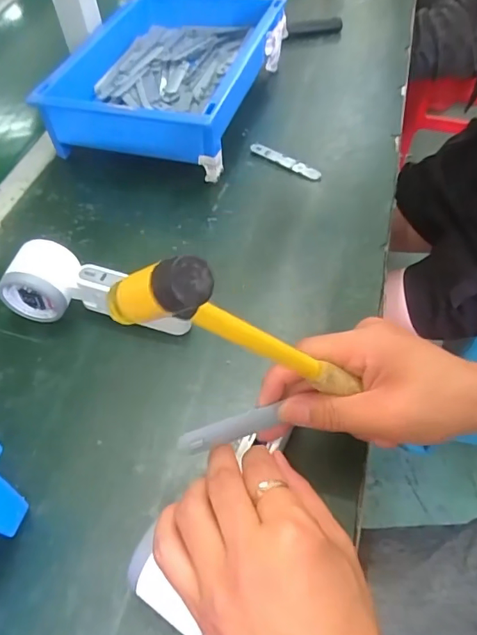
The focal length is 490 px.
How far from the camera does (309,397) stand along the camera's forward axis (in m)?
0.308

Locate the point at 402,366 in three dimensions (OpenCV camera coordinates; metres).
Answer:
(0.097, 0.029, 0.297)

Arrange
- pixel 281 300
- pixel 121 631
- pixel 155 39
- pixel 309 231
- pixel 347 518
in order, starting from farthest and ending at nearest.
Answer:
pixel 155 39, pixel 309 231, pixel 281 300, pixel 347 518, pixel 121 631

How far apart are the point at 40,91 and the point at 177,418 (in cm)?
38.8

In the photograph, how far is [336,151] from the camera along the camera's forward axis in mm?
583

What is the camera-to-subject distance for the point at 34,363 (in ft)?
1.381

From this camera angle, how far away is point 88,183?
0.573 meters

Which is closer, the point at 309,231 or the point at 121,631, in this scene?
the point at 121,631

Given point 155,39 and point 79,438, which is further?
point 155,39

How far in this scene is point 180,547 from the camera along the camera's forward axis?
0.809 feet

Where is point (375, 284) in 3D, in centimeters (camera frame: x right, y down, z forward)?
(12.4, -3.1, 45.2)

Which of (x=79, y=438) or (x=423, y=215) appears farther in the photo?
(x=423, y=215)

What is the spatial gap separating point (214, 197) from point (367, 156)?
0.618 feet

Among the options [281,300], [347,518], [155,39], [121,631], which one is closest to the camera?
[121,631]

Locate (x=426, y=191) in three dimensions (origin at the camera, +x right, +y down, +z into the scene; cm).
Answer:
(31.2, -21.1, 83.1)

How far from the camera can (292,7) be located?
3.139 feet

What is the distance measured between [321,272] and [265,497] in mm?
264

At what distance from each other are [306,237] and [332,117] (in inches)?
8.94

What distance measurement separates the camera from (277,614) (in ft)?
0.716

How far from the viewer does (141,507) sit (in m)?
0.343

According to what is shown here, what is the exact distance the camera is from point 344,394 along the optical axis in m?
0.306

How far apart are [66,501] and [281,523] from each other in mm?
188

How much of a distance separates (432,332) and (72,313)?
53.0 cm
